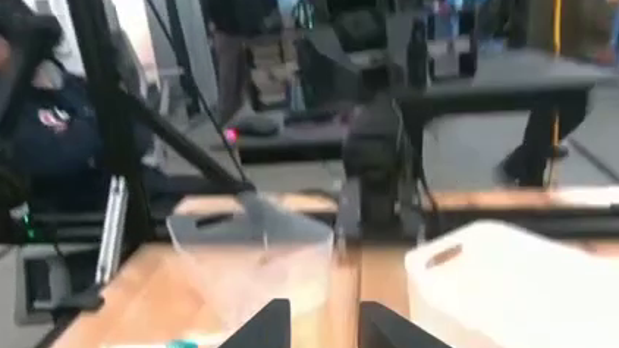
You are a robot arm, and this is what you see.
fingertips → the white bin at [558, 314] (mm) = 445
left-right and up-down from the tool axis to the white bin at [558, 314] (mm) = right by 256, then down by 182
